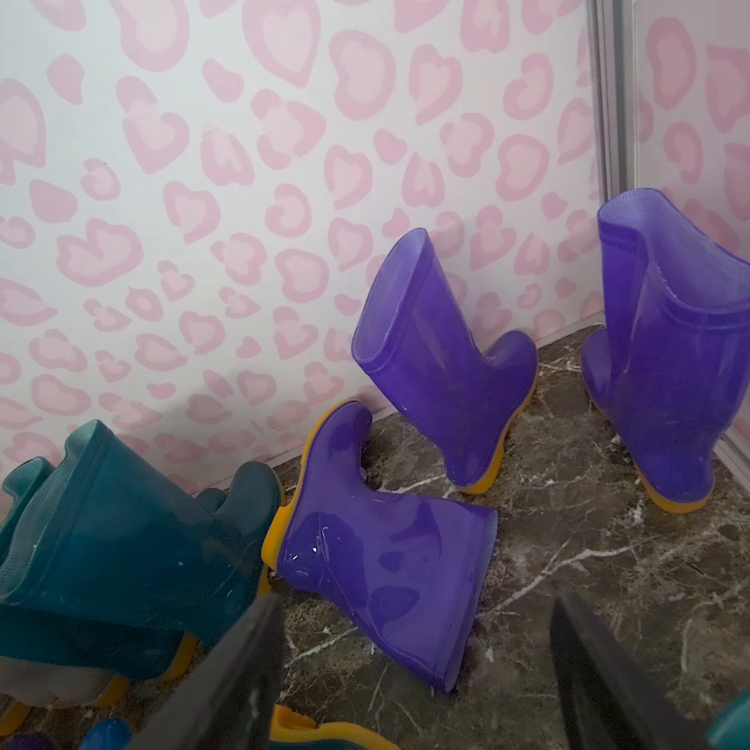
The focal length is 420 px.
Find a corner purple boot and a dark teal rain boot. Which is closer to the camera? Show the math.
Corner purple boot: pixel (669, 360), depth ~ 29.4 cm
Dark teal rain boot: pixel (127, 553), depth ~ 39.8 cm
Compare the depths: 29.4 < 39.8
Answer: corner purple boot
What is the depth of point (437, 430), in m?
0.421
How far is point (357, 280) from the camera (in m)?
0.569
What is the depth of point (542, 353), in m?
0.640
